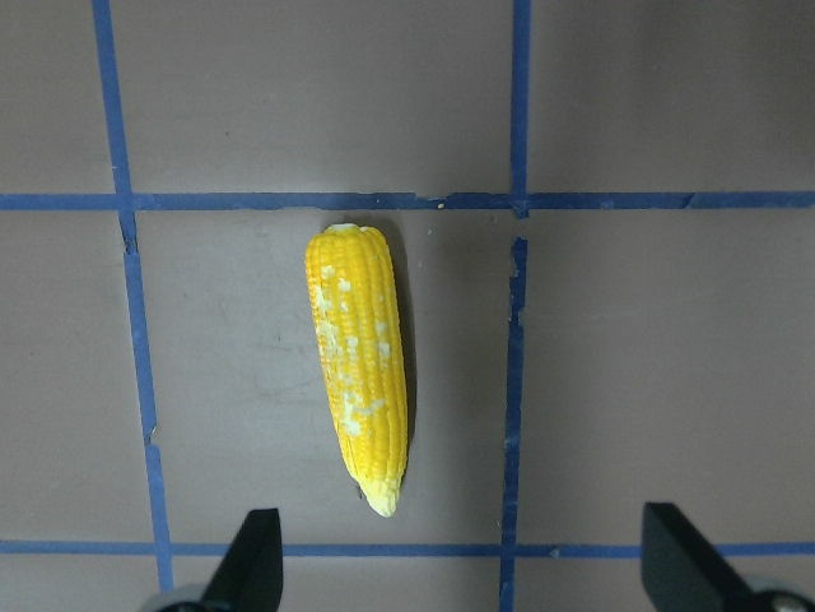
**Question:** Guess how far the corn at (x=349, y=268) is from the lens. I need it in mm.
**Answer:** 318 mm from the camera.

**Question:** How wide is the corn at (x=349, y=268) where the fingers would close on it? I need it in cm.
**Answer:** Somewhere near 4.6 cm.

